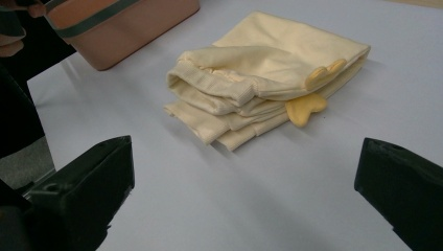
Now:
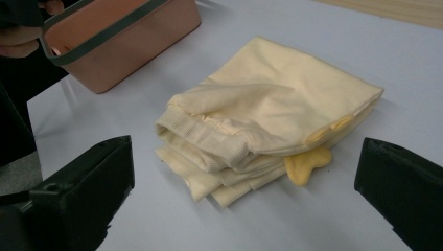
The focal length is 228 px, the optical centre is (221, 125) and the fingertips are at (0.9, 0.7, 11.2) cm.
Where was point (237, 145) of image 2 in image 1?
[244, 86]
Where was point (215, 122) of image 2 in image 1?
[223, 74]
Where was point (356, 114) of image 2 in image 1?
[347, 66]
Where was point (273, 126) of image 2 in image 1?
[274, 78]
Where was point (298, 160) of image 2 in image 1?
[297, 105]
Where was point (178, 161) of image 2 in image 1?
[187, 113]
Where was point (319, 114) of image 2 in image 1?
[314, 66]
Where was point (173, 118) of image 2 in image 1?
[185, 69]
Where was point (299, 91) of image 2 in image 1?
[295, 53]
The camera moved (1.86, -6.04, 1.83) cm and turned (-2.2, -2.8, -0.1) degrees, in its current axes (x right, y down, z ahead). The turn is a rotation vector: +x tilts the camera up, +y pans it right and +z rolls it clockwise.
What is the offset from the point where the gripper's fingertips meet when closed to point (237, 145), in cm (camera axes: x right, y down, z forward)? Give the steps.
Same point in image 1: (244, 86)
Lens distortion: small
Without the rotation = (244, 86) rotated by (2.2, 2.8, 0.1) degrees = (256, 77)
Shift in y = 77 - 145 = -68 px
Pixels from centre = 77 - 125 = -48 px
Depth = (focal length × move down - pixels from centre × move ahead) / shift = (228 × (-6.04) - (-48) × 1.83) / (-68) = (-1377.12 - (-87.84)) / (-68) = -1289.28 / (-68) = 19.0 cm
Right of the camera = (x - centre x) × depth / focal length = (237 - 221) × 19.0 / 228 = 1.3 cm
Down from the camera = (y - centre y) × depth / focal length = (145 - 125) × 19.0 / 228 = 1.7 cm
From the fingertips = (right, down, depth) - fingertips = (1.3, 1.7, 19.0) - (0.9, 0.7, 11.2) = (0.4, 1.0, 7.8) cm
Would closing now pinch that exact spot? no
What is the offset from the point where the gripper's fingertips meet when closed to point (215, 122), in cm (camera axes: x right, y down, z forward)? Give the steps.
Same point in image 1: (223, 74)
Lens distortion: small
Without the rotation = (223, 74) rotated by (2.2, 2.8, 0.1) degrees = (234, 65)
Shift in y = 65 - 122 = -57 px
Pixels from centre = 65 - 125 = -60 px
Depth = (focal length × move down - pixels from centre × move ahead) / shift = (228 × (-6.04) - (-60) × 1.83) / (-57) = (-1377.12 - (-109.8)) / (-57) = -1267.32 / (-57) = 22.2 cm
Right of the camera = (x - centre x) × depth / focal length = (215 - 221) × 22.2 / 228 = -0.6 cm
Down from the camera = (y - centre y) × depth / focal length = (122 - 125) × 22.2 / 228 = -0.3 cm
From the fingertips = (right, down, depth) - fingertips = (-0.6, -0.3, 22.2) - (0.9, 0.7, 11.2) = (-1.5, -1.0, 11.0) cm
Would closing now pinch that exact spot? no
